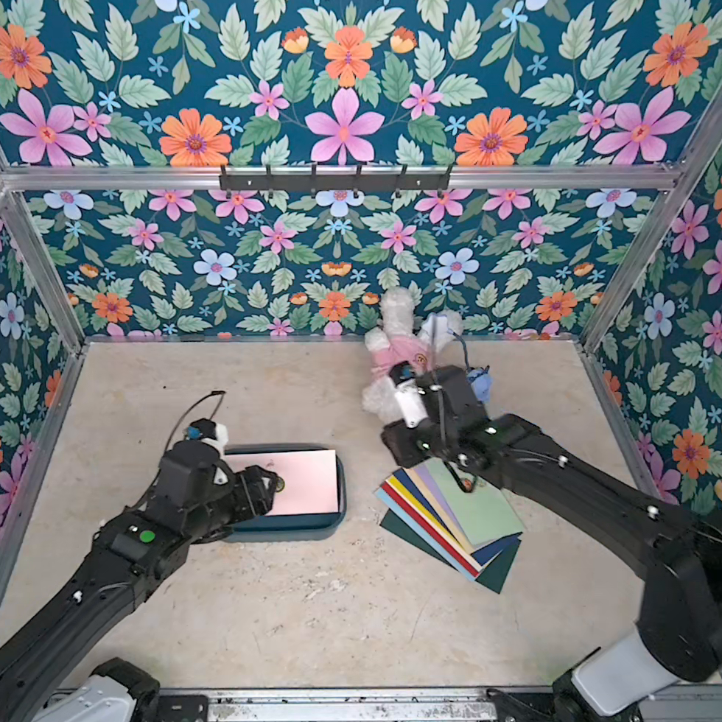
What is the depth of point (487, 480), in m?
0.631
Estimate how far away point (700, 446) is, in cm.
94.0
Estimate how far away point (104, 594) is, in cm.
51.3
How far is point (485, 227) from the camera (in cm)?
105.4
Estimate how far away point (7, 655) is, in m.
0.455
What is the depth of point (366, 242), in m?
1.075
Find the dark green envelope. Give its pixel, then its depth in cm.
(494, 579), 88.7 cm
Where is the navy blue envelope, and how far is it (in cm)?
(482, 555), 89.5 cm
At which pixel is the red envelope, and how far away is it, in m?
(390, 490), 0.979 m
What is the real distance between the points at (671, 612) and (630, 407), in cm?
79.1
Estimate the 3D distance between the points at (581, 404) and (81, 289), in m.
1.080
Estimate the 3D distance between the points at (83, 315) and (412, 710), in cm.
101.1
